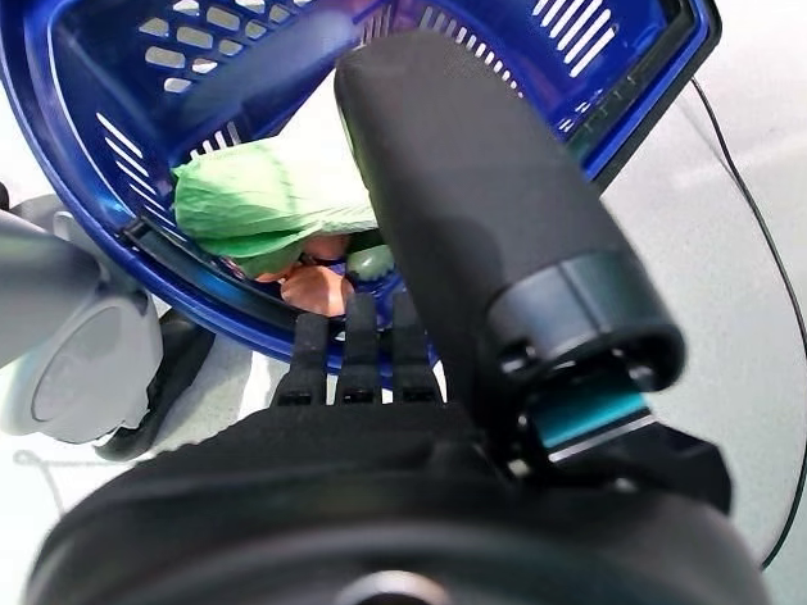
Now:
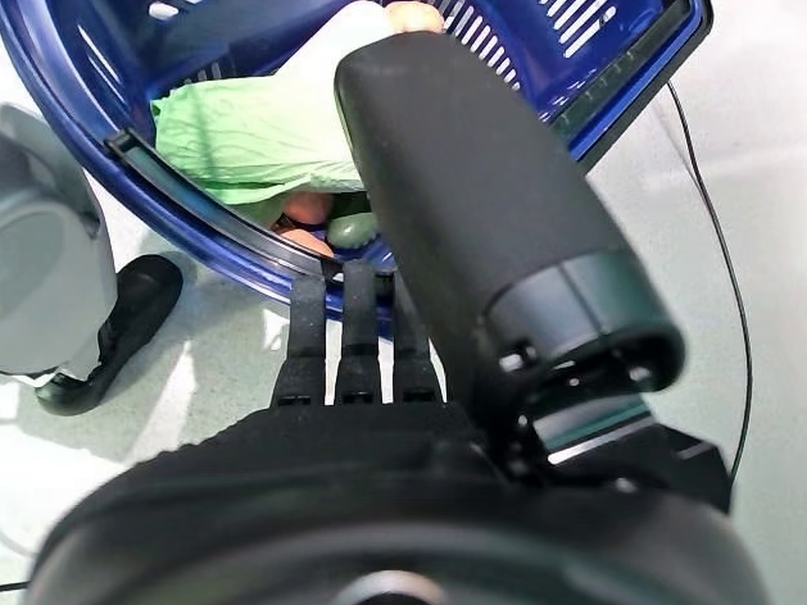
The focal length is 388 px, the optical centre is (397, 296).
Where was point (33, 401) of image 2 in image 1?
[92, 451]
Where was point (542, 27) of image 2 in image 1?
[545, 48]
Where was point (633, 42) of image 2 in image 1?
[639, 59]
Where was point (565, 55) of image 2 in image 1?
[571, 75]
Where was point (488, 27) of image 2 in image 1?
[492, 53]
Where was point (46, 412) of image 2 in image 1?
[104, 459]
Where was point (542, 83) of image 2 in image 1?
[549, 104]
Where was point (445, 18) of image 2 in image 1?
hidden
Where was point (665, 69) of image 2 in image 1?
[674, 85]
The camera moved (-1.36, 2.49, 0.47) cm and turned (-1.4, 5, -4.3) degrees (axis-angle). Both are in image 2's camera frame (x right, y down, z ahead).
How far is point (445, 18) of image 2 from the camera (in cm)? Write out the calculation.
In image 1: hidden, so can't triangulate
Estimated depth ≈ 44.5 cm
